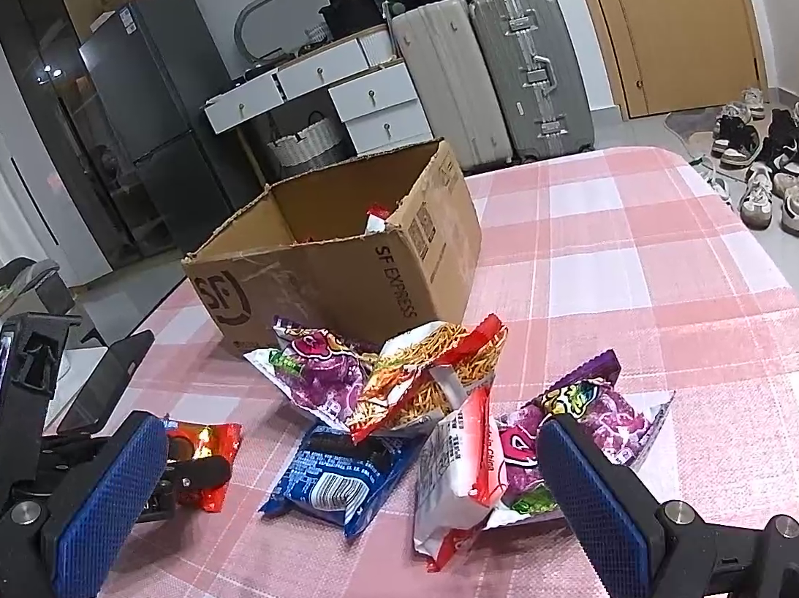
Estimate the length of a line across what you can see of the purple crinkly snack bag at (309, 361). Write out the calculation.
True size ≈ 5.6 cm
Opposite edges: (291, 402), (324, 328)
Apparent size = √((324 − 291)² + (402 − 328)²) = 81 px
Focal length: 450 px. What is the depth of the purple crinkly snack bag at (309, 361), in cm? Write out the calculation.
Depth = focal length × true size / apparent size = 450 × 5.6 / 81 = 31.1 cm
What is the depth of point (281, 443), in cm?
31.4
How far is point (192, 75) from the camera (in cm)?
224.5
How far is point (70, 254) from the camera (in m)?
3.255
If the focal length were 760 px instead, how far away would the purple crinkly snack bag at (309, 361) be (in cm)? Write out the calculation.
Depth = focal length × true size / apparent size = 760 × 5.6 / 81 = 52.5 cm
